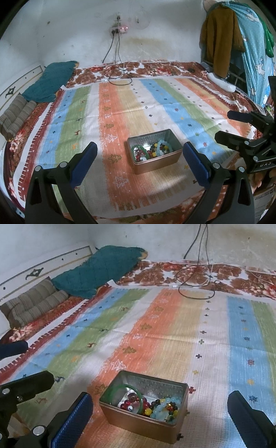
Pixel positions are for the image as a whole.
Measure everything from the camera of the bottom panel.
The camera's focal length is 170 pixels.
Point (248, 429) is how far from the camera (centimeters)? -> Roughly 7.1 centimeters.
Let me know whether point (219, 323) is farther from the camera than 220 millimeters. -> Yep.
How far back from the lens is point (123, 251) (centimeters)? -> Roughly 112.0 centimeters.
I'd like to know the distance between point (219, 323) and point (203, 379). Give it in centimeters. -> Roughly 26.0 centimeters.
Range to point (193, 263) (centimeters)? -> Roughly 103.7 centimeters.
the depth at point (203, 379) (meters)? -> Roughly 0.363 meters.
